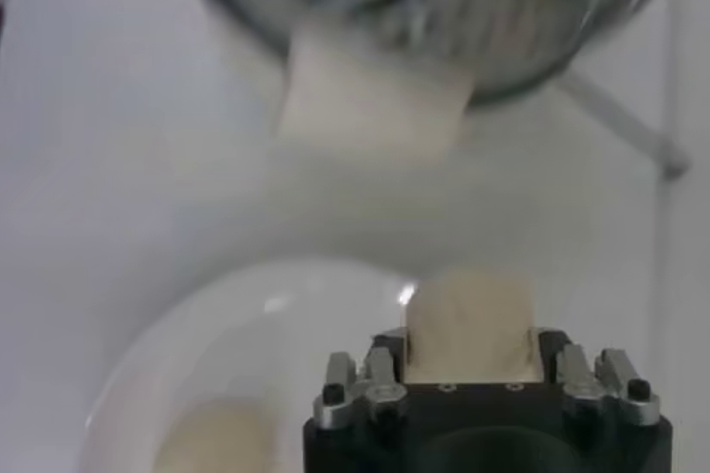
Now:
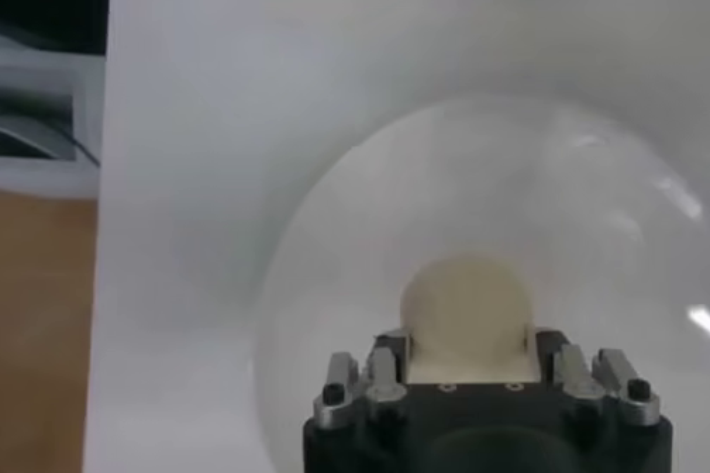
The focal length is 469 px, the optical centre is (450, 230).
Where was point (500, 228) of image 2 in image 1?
[309, 362]
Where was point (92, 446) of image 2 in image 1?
out of view
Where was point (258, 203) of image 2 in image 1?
[98, 340]
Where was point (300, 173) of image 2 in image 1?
[140, 315]
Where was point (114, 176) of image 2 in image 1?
out of view
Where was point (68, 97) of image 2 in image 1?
out of view
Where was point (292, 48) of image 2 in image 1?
[143, 212]
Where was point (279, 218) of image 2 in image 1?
[116, 353]
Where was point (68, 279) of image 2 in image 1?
out of view
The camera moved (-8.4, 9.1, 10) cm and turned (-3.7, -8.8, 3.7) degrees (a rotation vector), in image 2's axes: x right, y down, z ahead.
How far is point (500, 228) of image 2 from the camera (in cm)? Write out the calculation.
In image 1: (309, 362)
Lens distortion: small
Without the rotation = (309, 362) rotated by (3.7, 8.8, -3.7) degrees = (394, 332)
Parallax in x = 394 − 500 = -106 px
Pixels from centre = 394 − 450 = -56 px
Depth = (focal length × move right − pixels from centre × move ahead) ÷ parallax = (469 × (-8.4) − (-56) × 10) ÷ (-106) = (-3939.6 − (-560)) ÷ (-106) = -3379.6 ÷ (-106) = 31.9 cm
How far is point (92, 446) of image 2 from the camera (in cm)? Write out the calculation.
In image 1: out of view, so can't triangulate
Estimated depth ≈ 27.3 cm
